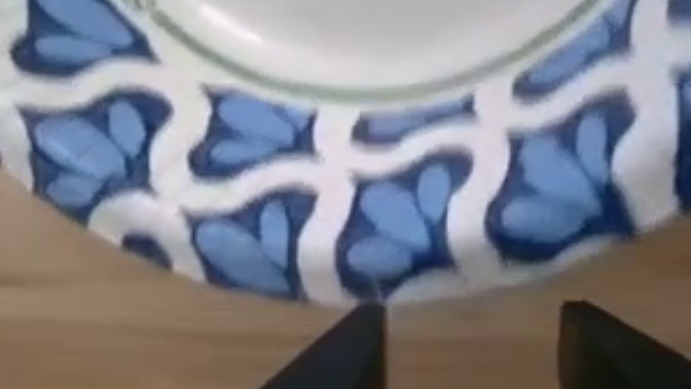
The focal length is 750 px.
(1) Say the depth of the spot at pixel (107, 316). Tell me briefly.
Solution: That's 203mm.
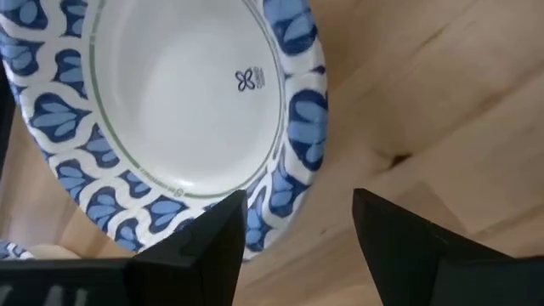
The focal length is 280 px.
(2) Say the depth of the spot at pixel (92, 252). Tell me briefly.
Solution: That's 278mm.
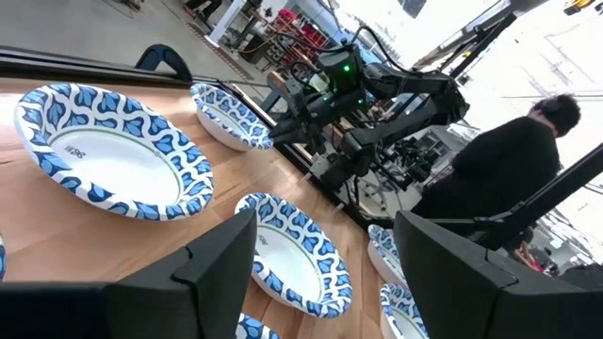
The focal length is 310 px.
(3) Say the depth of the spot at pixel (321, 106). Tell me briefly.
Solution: That's 579mm.
